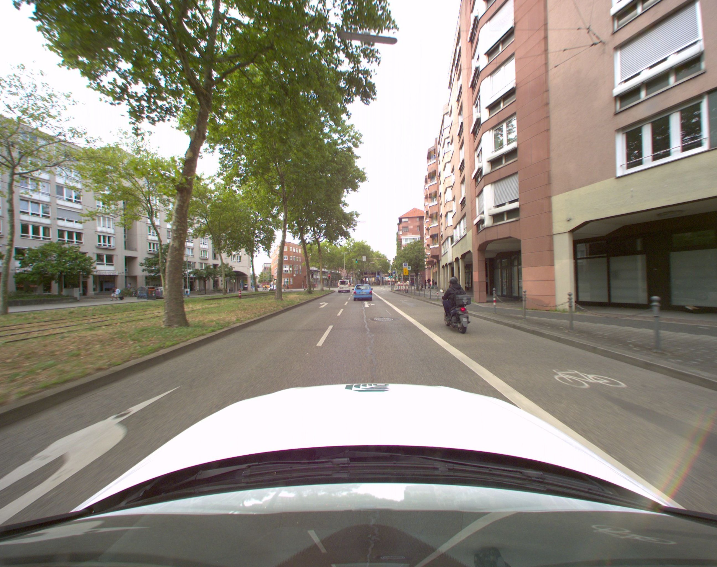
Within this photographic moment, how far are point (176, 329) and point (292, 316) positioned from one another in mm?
4924

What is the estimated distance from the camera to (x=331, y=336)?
748cm

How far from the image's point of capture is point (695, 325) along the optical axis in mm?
7062

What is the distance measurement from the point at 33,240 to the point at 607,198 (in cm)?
5222

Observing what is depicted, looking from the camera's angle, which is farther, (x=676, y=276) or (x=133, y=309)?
(x=133, y=309)

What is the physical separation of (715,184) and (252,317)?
14.7 meters

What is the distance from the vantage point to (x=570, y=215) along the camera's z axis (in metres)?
10.4

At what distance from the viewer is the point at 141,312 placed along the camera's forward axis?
14.9 m

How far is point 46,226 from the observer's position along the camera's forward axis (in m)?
32.7

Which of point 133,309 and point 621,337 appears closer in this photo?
point 621,337

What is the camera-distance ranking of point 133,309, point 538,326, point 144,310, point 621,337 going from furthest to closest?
point 133,309
point 144,310
point 538,326
point 621,337

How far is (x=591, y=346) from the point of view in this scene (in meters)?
5.82

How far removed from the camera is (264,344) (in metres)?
6.64

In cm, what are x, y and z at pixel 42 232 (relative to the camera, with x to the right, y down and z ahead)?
(-3881, -590, 3243)

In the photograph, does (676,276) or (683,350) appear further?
(676,276)

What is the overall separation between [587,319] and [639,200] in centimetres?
407

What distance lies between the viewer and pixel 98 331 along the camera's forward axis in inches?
303

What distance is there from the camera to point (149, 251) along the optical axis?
45.2 m

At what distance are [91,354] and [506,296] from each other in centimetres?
2049

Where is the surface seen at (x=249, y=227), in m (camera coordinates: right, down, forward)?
(-17.78, -8.26, 41.79)

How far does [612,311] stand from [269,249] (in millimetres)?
43765

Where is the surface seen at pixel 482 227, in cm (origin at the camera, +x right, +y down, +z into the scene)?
(660, -295, 1485)

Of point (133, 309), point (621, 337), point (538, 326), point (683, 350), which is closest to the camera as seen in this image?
point (683, 350)
